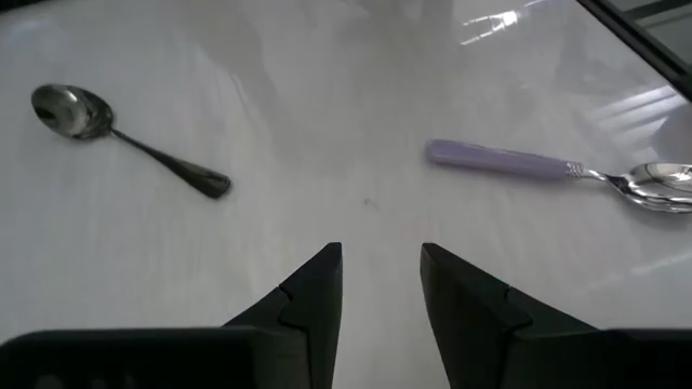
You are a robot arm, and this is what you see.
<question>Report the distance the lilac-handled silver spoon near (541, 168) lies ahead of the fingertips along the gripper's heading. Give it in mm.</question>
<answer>about 117 mm</answer>
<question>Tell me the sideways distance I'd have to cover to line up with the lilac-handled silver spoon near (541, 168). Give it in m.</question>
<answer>0.111 m right</answer>
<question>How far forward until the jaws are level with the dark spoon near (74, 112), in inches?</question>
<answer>about 7.8 in</answer>
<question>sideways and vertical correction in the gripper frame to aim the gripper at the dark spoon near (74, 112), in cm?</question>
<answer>24.0 cm left, 2.4 cm up</answer>
